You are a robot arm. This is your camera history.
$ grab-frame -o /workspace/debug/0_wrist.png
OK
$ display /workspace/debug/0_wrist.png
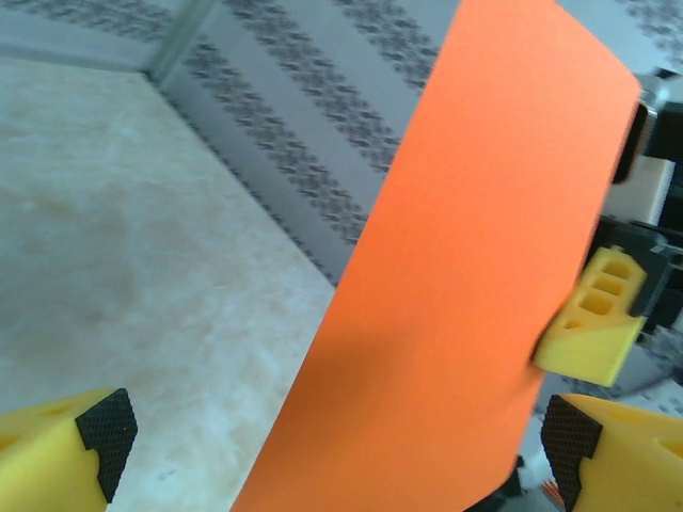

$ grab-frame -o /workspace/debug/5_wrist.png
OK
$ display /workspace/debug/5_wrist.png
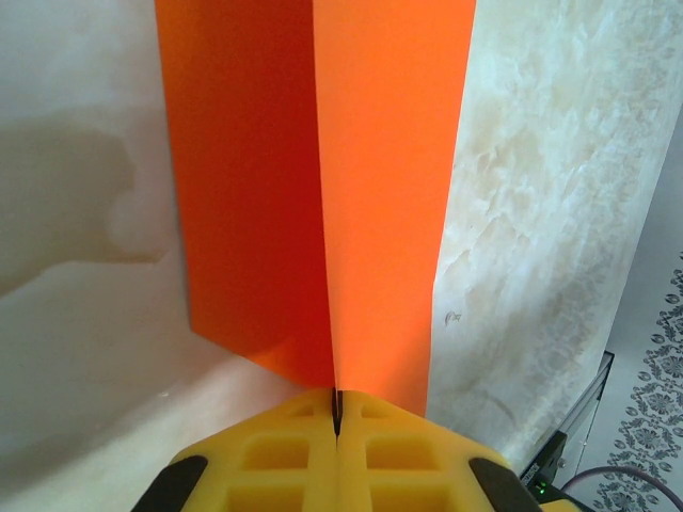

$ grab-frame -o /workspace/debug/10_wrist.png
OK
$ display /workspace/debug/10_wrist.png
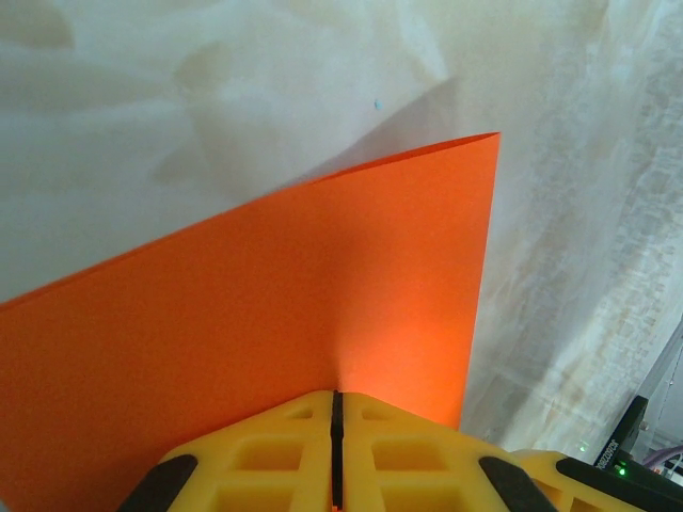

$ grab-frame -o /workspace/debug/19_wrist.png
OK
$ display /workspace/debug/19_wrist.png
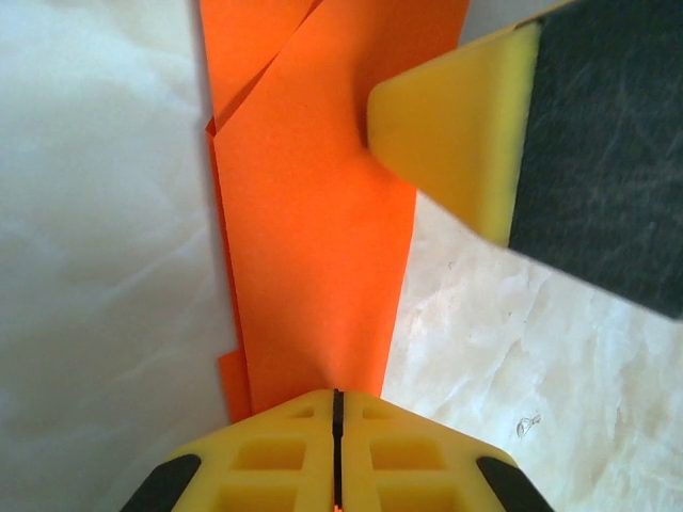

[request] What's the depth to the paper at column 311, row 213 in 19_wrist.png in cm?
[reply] 8.9 cm
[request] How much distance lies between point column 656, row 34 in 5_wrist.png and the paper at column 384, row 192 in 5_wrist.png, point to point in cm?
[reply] 31.5 cm
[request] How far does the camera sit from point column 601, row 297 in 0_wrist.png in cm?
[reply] 16.8 cm
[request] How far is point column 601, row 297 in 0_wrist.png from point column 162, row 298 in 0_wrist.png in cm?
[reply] 40.7 cm
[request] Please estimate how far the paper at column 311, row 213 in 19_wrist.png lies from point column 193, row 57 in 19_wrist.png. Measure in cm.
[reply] 3.7 cm
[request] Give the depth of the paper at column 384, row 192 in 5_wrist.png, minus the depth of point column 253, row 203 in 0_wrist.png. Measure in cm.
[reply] -60.1 cm
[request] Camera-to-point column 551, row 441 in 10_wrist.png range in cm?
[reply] 24.4 cm
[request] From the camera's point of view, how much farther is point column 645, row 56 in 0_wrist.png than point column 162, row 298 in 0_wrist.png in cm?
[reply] 9.0 cm
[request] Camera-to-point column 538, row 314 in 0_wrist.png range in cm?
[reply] 15.7 cm
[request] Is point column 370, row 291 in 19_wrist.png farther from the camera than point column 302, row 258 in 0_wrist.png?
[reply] no
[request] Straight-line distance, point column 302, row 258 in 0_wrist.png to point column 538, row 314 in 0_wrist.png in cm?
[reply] 57.7 cm
